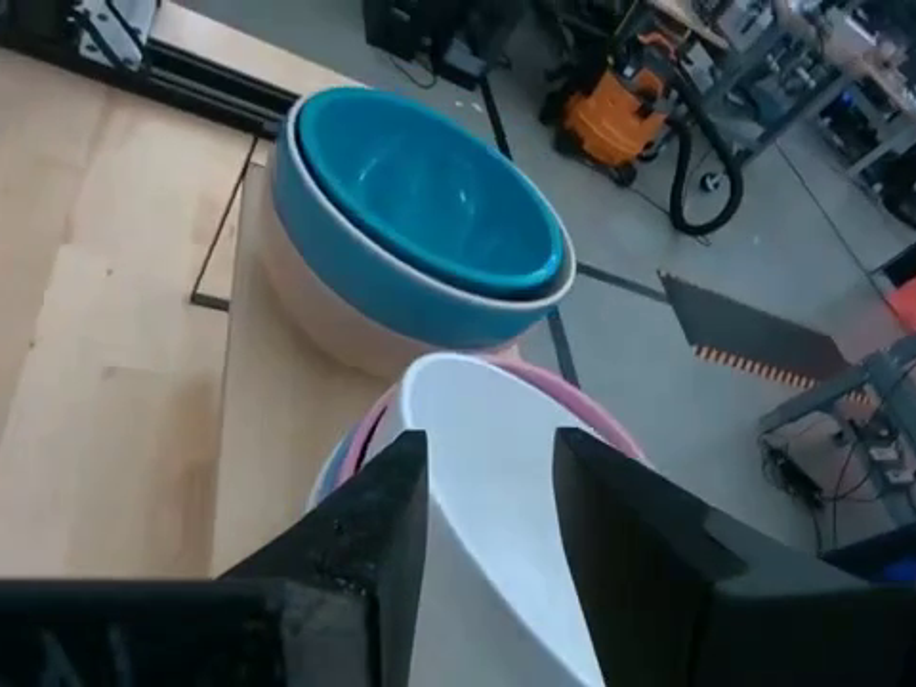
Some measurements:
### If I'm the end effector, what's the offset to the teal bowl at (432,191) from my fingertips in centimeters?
Left: 0.8 cm / up: 1.4 cm / forward: 27.6 cm.

